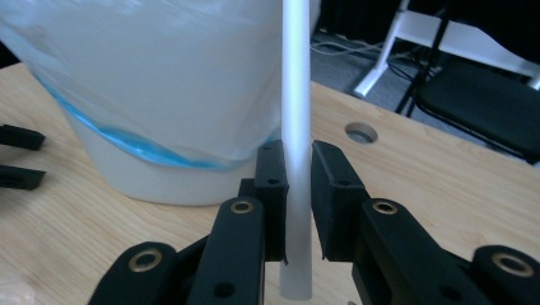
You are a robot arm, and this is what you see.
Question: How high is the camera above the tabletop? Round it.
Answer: 0.26 meters

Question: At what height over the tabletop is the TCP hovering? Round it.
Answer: 0.18 meters

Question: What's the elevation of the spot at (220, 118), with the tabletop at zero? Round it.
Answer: 0.14 meters

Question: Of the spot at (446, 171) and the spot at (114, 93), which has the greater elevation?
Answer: the spot at (114, 93)

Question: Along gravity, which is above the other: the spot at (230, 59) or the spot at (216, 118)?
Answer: the spot at (230, 59)

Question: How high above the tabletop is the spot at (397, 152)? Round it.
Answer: 0.00 meters

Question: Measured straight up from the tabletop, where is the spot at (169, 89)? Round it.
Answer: 0.17 meters

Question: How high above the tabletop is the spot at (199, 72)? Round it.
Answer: 0.18 meters

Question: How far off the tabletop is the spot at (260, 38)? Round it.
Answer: 0.19 meters

